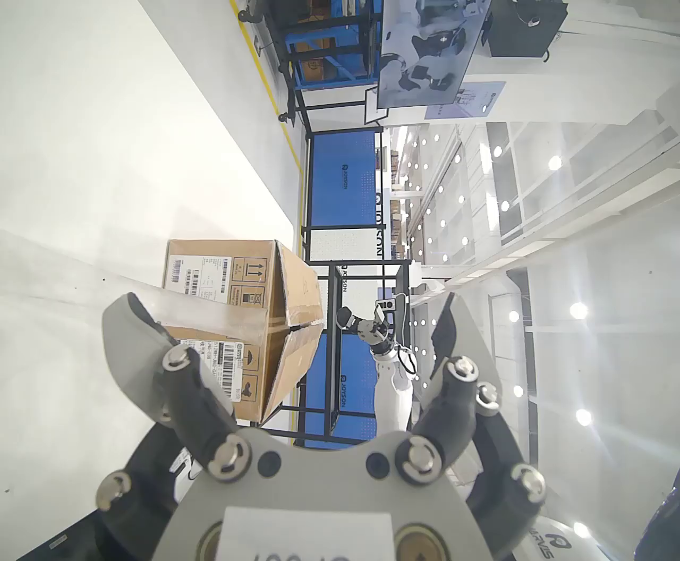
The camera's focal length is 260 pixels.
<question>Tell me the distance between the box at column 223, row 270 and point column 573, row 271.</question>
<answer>Approximately 5.52 m</answer>
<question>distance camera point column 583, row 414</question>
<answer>Approximately 3.48 m</answer>
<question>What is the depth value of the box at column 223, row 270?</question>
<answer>Approximately 0.35 m</answer>
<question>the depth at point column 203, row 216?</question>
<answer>Approximately 0.44 m</answer>
